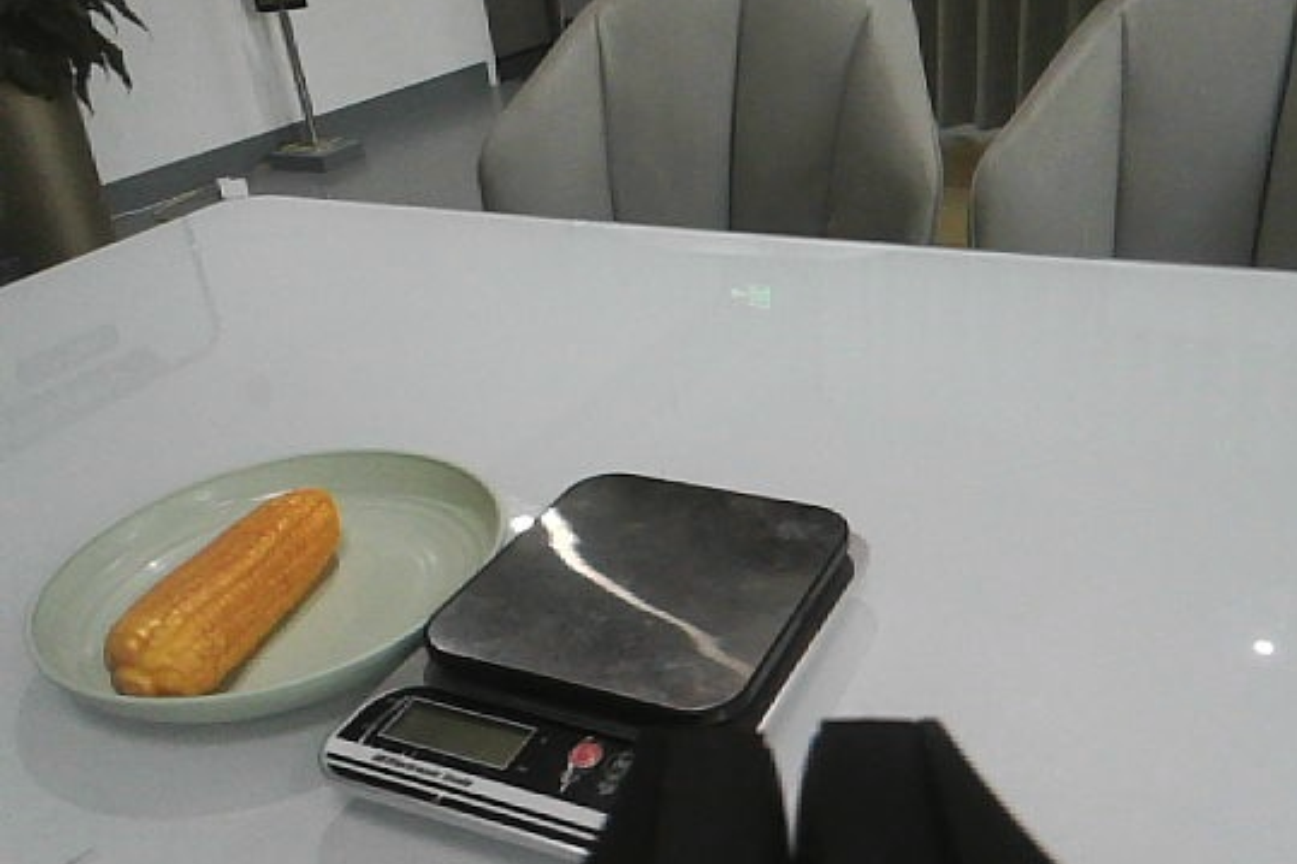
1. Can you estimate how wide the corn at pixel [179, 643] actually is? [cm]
I'd say 4.4 centimeters.
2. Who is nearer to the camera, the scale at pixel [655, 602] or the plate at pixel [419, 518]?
Going with the scale.
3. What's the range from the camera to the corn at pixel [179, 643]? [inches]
It's roughly 18.1 inches from the lens.
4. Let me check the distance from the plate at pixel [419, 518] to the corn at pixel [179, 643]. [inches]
About 5.6 inches apart.
